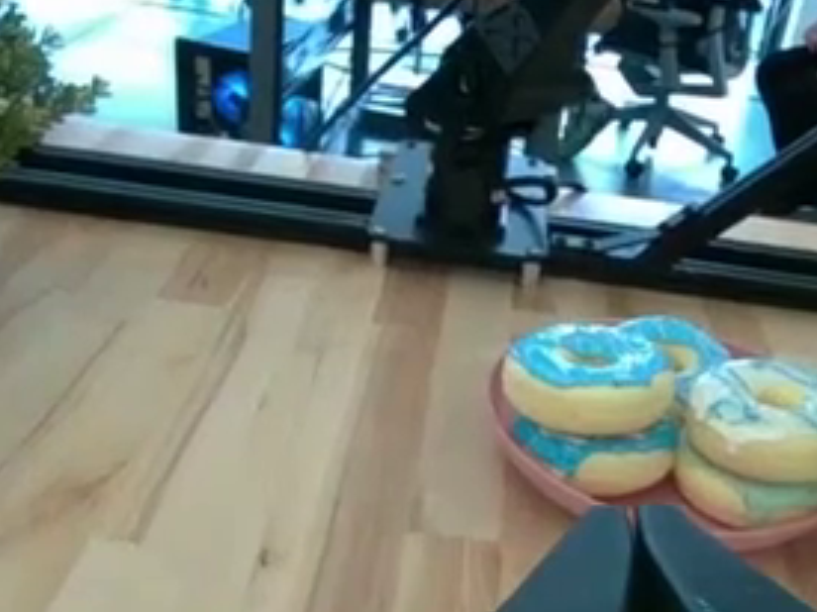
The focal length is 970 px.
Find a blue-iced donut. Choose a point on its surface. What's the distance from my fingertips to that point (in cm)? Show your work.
Where the fingertips would meet: pixel (639, 552), depth ≈ 11.0 cm
Blue-iced donut: pixel (586, 375), depth ≈ 46.7 cm
Forward = object depth - fingertip depth = 46.7 - 11.0 = 35.7 cm
Right of the fingertips ≈ 0.8 cm
Down from the fingertips ≈ -2.3 cm
Total distance = √(forward² + right² + down²) = √(35.7² + 0.8² + (-2.3)²) = 35.8 cm
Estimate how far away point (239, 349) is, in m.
0.573
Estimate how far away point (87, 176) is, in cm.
71.4
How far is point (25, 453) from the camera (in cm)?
46.1
